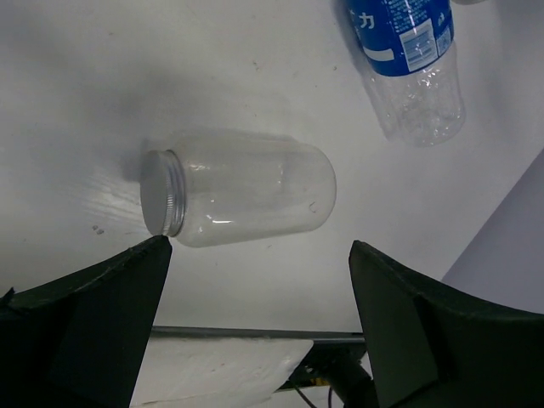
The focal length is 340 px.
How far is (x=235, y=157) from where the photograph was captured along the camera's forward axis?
262 millimetres

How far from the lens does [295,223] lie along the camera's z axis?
1.127ft

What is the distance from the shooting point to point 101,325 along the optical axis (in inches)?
3.60

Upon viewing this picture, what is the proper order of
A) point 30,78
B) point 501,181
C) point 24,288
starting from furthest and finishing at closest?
point 501,181
point 24,288
point 30,78

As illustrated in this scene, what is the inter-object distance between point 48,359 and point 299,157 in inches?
10.03

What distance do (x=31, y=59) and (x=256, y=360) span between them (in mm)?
390

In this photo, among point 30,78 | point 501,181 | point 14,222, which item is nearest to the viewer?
point 30,78

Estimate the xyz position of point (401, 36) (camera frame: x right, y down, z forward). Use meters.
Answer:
(0.089, -0.116, 0.226)

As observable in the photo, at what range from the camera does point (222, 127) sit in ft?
0.798

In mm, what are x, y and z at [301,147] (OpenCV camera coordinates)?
(26, -53, 297)

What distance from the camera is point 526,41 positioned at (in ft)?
1.382

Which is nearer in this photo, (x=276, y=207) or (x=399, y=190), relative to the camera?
(x=276, y=207)

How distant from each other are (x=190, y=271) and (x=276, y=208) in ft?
0.317

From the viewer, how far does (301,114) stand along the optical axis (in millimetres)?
278

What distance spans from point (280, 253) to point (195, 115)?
0.182 meters

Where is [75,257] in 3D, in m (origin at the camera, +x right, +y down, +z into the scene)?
(-0.137, 0.035, 0.230)

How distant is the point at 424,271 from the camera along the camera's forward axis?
2.076ft

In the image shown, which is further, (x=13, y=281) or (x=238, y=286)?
(x=238, y=286)

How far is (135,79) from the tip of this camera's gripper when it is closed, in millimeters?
127

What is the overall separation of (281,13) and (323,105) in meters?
0.085

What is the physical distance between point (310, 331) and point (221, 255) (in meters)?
0.248

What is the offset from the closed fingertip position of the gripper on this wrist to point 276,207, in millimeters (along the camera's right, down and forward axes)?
(10, -16, 165)

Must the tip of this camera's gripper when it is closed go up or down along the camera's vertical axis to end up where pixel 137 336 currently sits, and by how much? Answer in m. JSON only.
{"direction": "down", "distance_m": 0.028}

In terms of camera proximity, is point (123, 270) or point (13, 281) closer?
point (123, 270)

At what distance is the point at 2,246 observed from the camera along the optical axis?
7.90 inches

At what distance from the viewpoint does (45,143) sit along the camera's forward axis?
0.611 ft

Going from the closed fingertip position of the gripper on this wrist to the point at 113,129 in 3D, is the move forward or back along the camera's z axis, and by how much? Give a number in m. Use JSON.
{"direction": "forward", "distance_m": 0.053}
